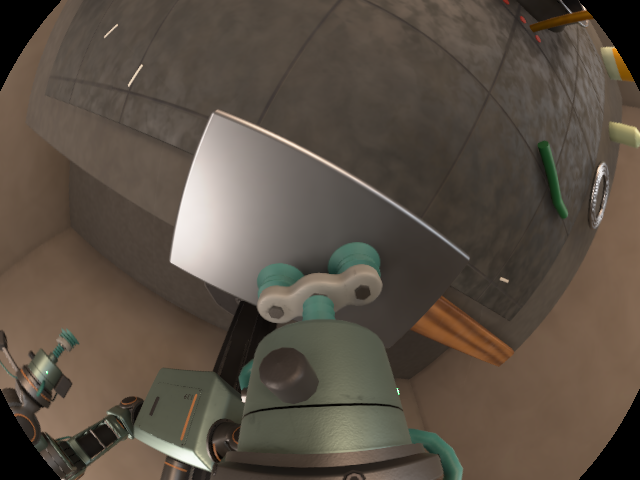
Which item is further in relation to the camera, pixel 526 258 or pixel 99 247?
pixel 99 247

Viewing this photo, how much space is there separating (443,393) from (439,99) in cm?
239.1

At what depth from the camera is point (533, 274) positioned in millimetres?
406

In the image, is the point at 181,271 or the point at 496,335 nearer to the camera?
the point at 496,335

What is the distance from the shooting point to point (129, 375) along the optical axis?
0.757 metres

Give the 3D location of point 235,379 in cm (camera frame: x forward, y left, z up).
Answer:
(60.1, 30.0, -49.6)

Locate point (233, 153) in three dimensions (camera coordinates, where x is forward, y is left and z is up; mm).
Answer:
(99, 45, 45)

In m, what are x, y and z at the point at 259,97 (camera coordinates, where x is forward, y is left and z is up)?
(0.252, 0.088, 0.207)

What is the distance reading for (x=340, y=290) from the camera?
0.106 meters

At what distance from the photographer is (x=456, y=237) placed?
35.0 cm

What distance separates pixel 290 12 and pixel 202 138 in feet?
1.011

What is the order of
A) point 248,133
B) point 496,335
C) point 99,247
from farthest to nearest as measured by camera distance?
point 99,247 > point 496,335 > point 248,133

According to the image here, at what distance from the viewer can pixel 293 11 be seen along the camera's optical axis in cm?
18.7

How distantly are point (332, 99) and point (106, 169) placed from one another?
1.596 feet

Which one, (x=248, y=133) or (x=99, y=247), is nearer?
(x=248, y=133)

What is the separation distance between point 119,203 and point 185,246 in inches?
67.51

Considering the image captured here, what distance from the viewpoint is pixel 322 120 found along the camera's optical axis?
0.270m

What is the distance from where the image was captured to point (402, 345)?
1.663 metres

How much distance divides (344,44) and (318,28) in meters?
0.049

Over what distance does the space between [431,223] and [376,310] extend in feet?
0.847

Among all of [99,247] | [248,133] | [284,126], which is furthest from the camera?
[99,247]

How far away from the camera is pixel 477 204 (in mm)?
322

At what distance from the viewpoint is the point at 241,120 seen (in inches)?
3.64
